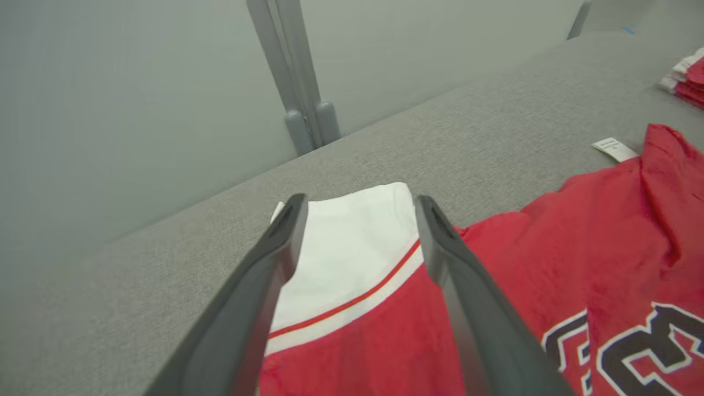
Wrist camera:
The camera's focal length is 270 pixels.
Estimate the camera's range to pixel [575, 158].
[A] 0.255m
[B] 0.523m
A
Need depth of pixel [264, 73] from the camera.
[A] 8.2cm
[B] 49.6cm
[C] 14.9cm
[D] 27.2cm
B
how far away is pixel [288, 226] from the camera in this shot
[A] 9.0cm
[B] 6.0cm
A
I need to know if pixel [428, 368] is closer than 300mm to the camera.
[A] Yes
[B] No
A
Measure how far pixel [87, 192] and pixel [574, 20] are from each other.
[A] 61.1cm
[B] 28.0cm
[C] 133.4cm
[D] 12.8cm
C
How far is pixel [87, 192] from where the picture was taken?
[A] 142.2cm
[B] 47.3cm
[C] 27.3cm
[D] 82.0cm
B
